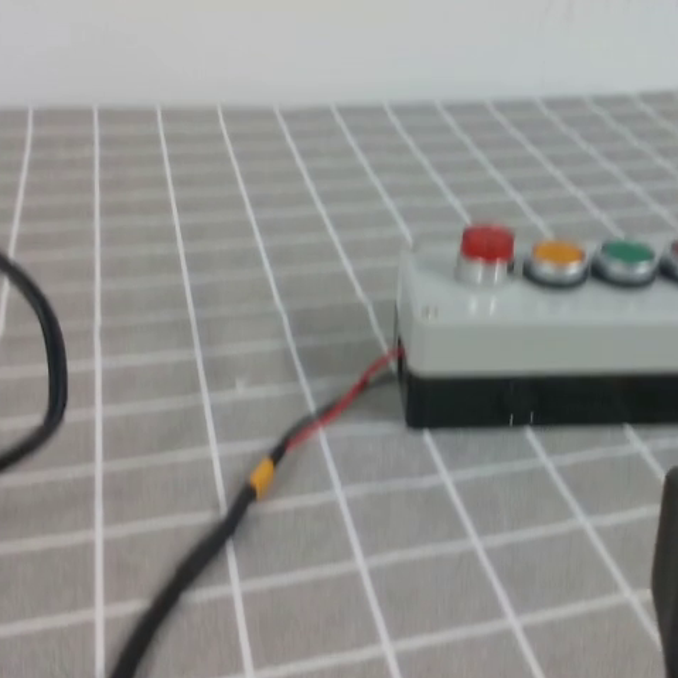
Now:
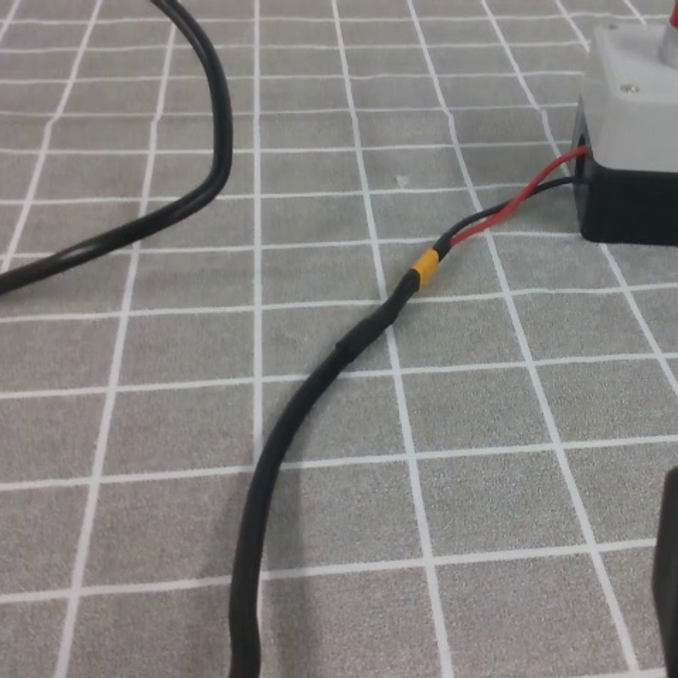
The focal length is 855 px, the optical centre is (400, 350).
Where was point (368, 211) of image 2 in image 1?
[208, 420]
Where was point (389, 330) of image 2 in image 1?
[229, 542]
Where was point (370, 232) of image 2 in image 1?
[210, 441]
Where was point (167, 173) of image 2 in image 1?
[8, 398]
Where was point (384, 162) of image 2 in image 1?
[223, 363]
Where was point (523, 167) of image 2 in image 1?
[352, 359]
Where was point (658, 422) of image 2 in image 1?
[477, 612]
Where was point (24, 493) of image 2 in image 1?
out of view
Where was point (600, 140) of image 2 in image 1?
[410, 349]
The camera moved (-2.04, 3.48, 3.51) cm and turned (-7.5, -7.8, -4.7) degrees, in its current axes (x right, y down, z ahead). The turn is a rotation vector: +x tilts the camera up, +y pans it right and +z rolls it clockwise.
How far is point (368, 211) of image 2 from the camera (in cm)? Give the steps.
Same point in image 1: (208, 420)
Lens distortion: small
Without the rotation = (208, 420) rotated by (7.5, 7.8, 4.7) degrees = (327, 297)
Shift in y = 297 - 211 = 86 px
Pixels from centre = 297 - 350 = -53 px
Depth = (focal length · move down - pixels from centre · move ahead) / shift = (855 · 3.48 - (-53) · 3.51) / 86 = (2975.4 - (-186.03)) / 86 = 3161.43 / 86 = 36.8 cm
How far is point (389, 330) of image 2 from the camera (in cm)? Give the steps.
Same point in image 1: (229, 542)
Lens distortion: small
Without the rotation = (229, 542) rotated by (7.5, 7.8, 4.7) degrees = (340, 415)
Shift in y = 415 - 330 = 85 px
Pixels from centre = 415 - 350 = 65 px
Depth = (focal length · move down - pixels from centre · move ahead) / shift = (855 · 3.48 - 65 · 3.51) / 85 = (2975.4 - 228.15) / 85 = 2747.25 / 85 = 32.3 cm
